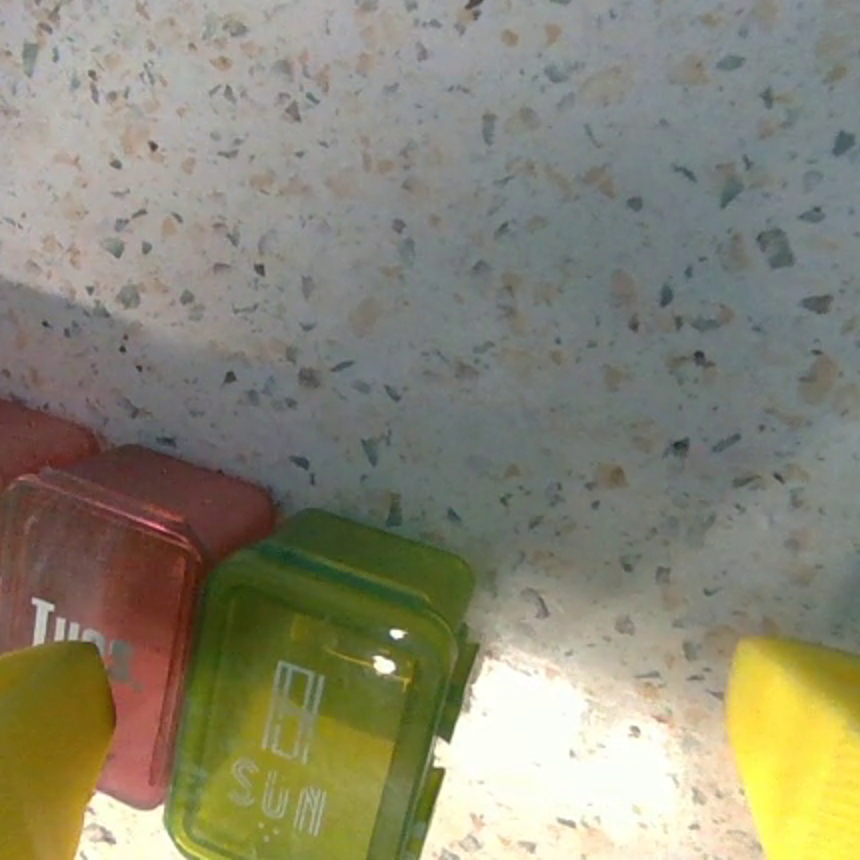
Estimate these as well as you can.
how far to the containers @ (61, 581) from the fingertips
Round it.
Looks like 4 cm.
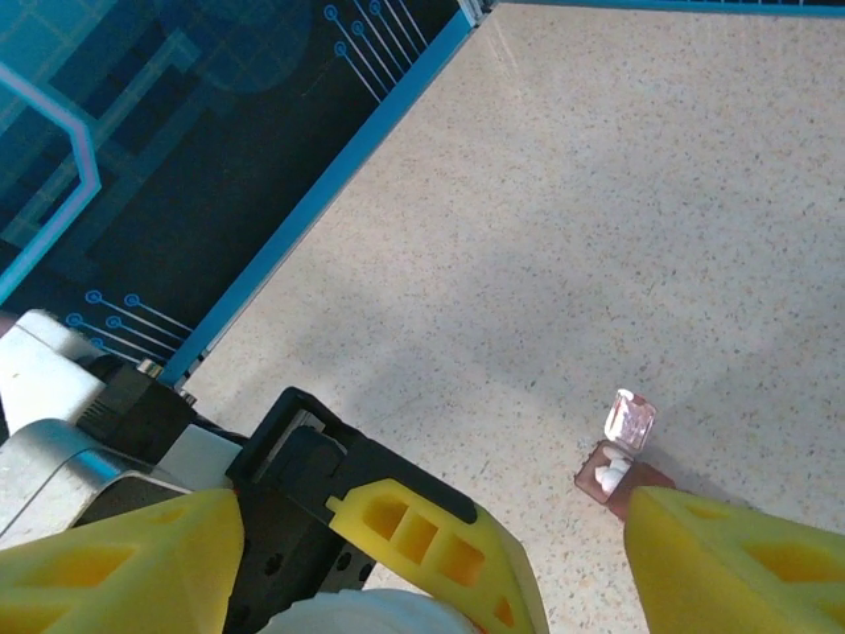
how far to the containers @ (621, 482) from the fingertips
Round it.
Looks like 29 cm.
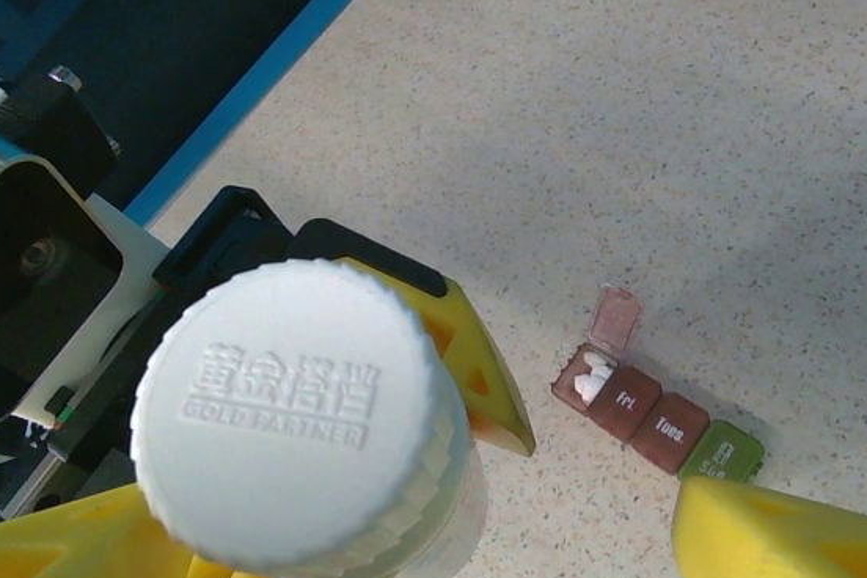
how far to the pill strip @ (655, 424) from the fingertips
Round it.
Looks like 28 cm.
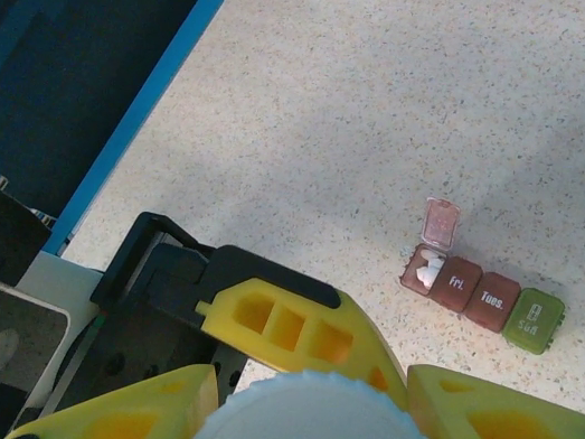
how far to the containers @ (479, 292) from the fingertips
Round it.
Looks like 26 cm.
